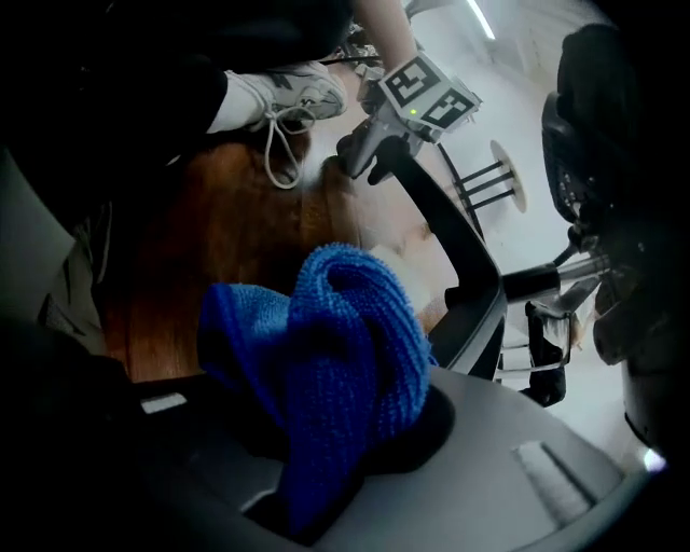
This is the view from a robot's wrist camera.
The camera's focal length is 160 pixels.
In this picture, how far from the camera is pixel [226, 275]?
Approx. 13.0 centimeters
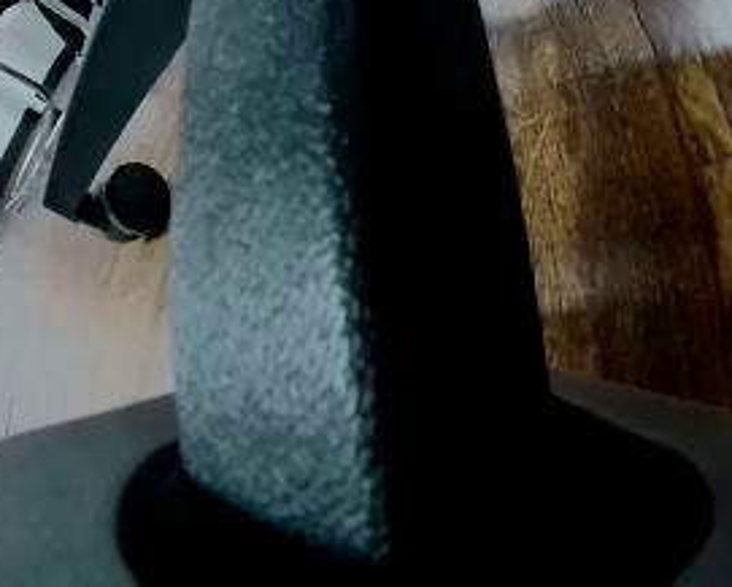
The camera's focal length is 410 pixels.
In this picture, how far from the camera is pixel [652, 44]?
Approx. 11.5 centimeters
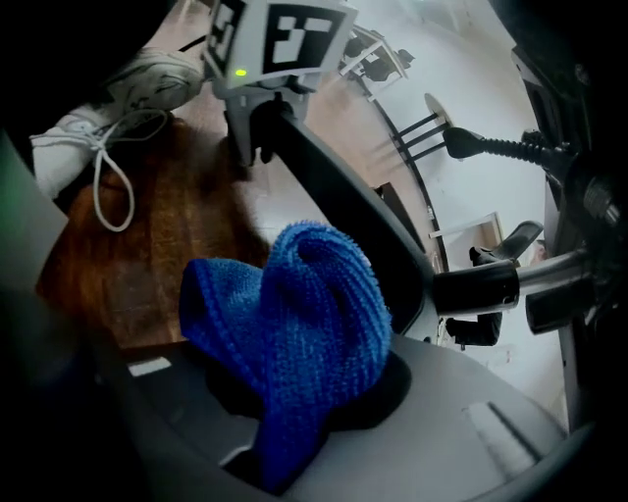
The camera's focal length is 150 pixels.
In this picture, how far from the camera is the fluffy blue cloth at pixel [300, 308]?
Approx. 6.0 centimeters
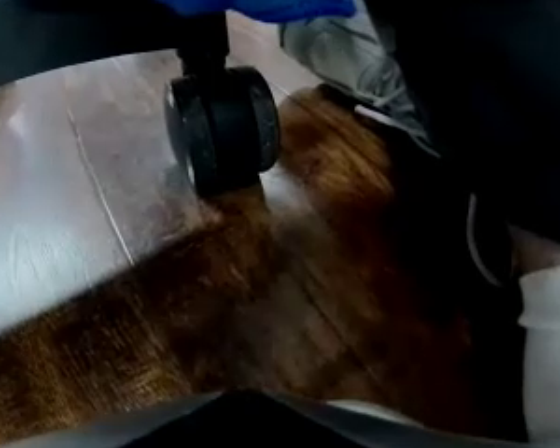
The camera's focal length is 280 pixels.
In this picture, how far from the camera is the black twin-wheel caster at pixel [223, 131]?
Approx. 13.0 centimeters
